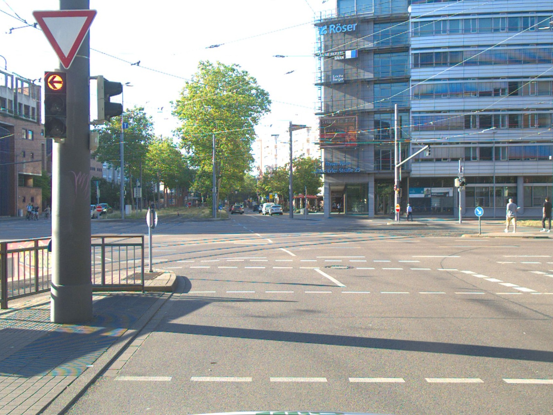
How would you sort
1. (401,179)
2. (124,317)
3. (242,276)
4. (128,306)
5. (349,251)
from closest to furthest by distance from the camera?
(124,317), (128,306), (242,276), (349,251), (401,179)

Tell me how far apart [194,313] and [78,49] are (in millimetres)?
3781

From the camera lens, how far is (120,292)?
32.5ft

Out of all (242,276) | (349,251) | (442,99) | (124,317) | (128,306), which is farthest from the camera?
(442,99)

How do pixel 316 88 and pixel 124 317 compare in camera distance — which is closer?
pixel 124 317

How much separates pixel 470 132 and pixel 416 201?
29.8 ft

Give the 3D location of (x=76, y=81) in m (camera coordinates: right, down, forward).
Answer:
(-2.63, -1.58, 7.30)

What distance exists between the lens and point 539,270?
13693mm

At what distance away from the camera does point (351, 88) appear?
63698 mm

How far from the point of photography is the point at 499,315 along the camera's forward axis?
319 inches

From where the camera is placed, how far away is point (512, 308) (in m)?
8.66

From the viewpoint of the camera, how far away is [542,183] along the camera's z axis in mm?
60330

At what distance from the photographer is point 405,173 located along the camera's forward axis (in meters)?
62.2

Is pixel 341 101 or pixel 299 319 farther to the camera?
pixel 341 101

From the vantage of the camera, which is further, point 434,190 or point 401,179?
point 401,179

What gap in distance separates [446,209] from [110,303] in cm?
5759

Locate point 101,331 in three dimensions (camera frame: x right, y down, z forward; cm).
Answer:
(-217, 145, 687)

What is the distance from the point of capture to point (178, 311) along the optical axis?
8.22 m

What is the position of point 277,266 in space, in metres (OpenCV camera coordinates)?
(0.01, 1.44, 14.34)

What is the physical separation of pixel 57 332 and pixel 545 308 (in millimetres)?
7095

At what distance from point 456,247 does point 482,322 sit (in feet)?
42.1

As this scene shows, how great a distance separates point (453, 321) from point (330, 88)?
58860 millimetres

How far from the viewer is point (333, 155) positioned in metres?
64.5
